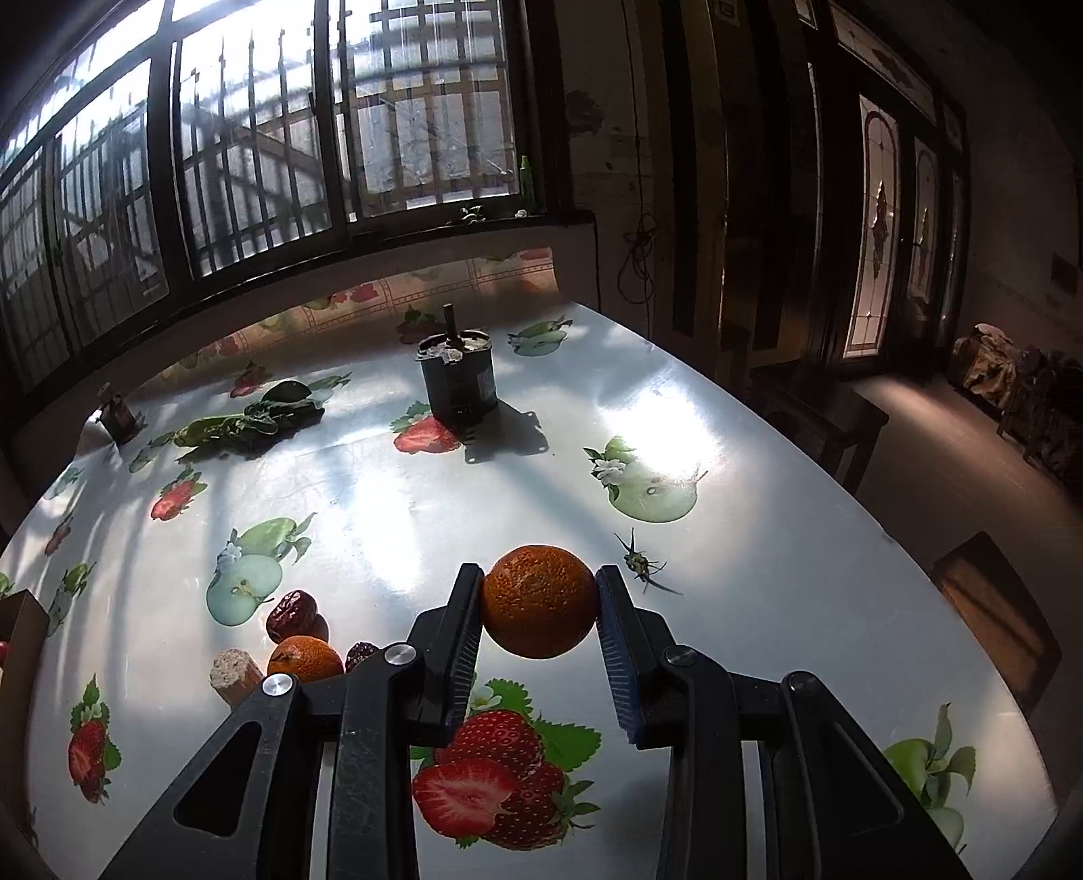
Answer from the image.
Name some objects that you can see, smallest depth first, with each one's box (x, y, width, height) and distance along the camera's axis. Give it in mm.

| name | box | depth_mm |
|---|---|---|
| beige cylindrical piece | [209, 648, 54, 60] | 133 |
| dark red dried date | [345, 642, 34, 31] | 152 |
| dark red dried date | [266, 590, 51, 54] | 167 |
| wooden stool | [750, 361, 139, 133] | 916 |
| green bottle | [519, 155, 18, 60] | 1055 |

